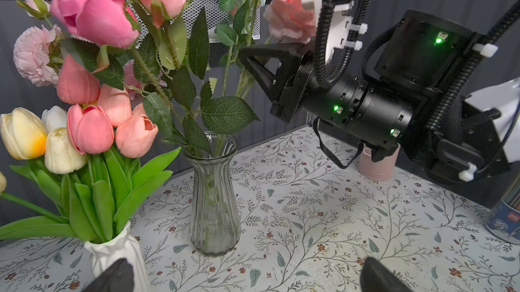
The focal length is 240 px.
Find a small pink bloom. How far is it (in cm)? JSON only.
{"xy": [90, 126], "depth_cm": 21.1}
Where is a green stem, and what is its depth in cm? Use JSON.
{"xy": [64, 220], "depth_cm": 25.1}
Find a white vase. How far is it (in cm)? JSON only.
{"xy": [122, 247], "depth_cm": 29.3}
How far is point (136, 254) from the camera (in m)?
0.31
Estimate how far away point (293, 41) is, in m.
0.27
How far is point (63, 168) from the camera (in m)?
0.23
